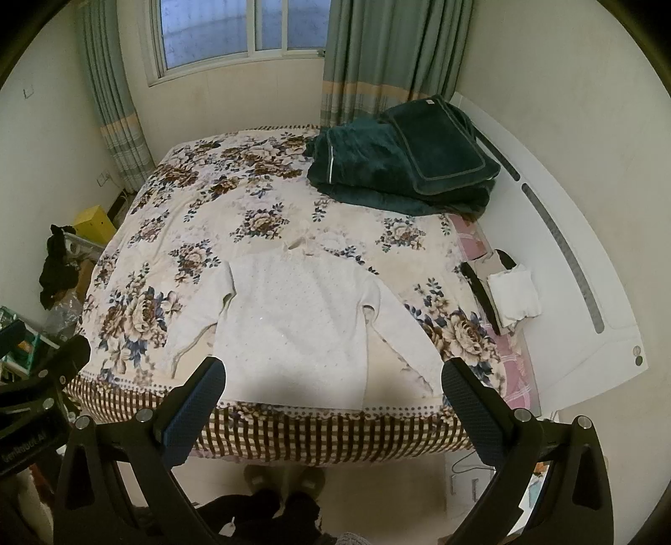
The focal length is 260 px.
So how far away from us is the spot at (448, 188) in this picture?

about 94 cm

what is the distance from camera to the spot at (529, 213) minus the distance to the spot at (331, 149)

about -23 cm

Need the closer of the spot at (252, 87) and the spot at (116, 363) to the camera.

the spot at (116, 363)

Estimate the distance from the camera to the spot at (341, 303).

about 82 cm

